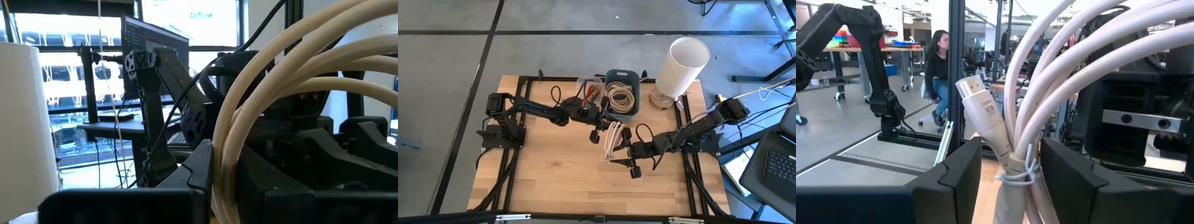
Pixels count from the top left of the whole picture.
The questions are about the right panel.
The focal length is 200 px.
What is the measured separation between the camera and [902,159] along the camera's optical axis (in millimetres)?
2092

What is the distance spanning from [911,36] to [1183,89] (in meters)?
5.121

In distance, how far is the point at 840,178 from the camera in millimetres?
1722

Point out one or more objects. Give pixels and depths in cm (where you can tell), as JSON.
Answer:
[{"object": "coil", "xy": [1014, 168], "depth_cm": 10.3}, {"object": "person", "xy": [938, 69]}, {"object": "white plug", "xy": [979, 103], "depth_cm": 10.6}]

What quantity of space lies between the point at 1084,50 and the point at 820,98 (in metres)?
5.171

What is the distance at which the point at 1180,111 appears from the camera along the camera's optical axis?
133mm

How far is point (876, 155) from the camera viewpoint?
212.9cm

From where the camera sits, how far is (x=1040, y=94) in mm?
96

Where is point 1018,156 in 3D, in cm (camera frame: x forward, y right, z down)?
(10.3, 1.2, 2.3)

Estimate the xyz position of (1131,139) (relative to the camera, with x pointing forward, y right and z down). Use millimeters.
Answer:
(140, 96, 20)

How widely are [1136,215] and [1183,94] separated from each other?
13.4 centimetres

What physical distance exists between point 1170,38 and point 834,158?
8.590 ft

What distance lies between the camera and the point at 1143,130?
0.137 metres

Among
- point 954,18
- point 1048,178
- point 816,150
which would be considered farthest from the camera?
point 816,150

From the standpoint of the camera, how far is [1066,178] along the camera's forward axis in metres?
0.078

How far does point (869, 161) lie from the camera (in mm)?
2018

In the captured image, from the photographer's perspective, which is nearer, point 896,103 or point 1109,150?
point 1109,150

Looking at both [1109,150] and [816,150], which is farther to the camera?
[816,150]
